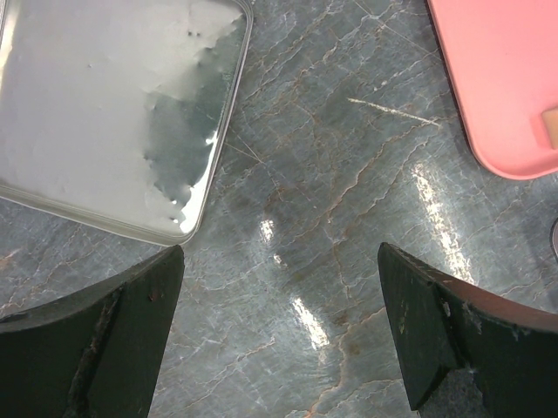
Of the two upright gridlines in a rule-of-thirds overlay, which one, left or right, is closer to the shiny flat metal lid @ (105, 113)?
Left
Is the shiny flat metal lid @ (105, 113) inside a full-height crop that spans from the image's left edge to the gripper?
Yes
